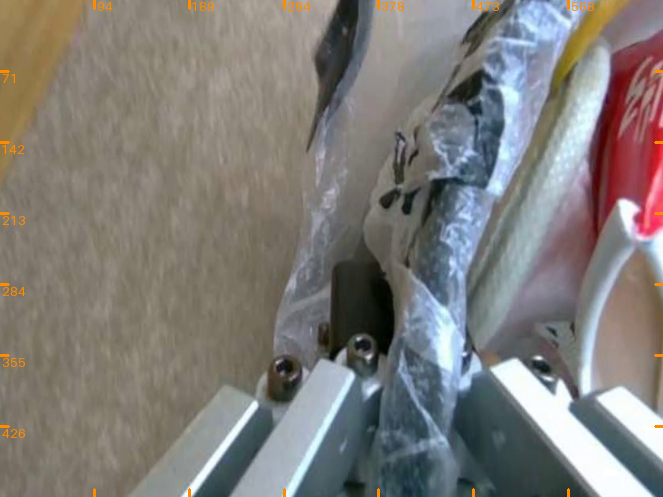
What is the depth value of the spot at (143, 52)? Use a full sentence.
The camera sees the spot at (143, 52) at a depth of 38.6 cm.
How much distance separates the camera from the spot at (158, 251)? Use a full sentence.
The depth of the spot at (158, 251) is 34.5 cm.
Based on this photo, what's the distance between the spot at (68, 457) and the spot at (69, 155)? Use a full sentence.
From the spot at (68, 457) to the spot at (69, 155) it is 19.4 cm.
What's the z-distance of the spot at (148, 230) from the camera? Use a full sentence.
Relative to the camera, the spot at (148, 230) sits at a depth of 34.9 cm.
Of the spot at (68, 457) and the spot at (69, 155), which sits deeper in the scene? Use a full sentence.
As for the spot at (68, 457) and the spot at (69, 155), the farther away is the spot at (69, 155).
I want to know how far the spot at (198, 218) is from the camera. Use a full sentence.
Relative to the camera, the spot at (198, 218) sits at a depth of 35.4 cm.
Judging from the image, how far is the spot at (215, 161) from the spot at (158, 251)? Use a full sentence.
As the crow flies, the spot at (215, 161) to the spot at (158, 251) is 8.0 cm.
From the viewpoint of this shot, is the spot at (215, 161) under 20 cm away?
no
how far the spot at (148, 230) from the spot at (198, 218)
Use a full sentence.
The real-world distance between the spot at (148, 230) and the spot at (198, 218) is approximately 4.3 cm.
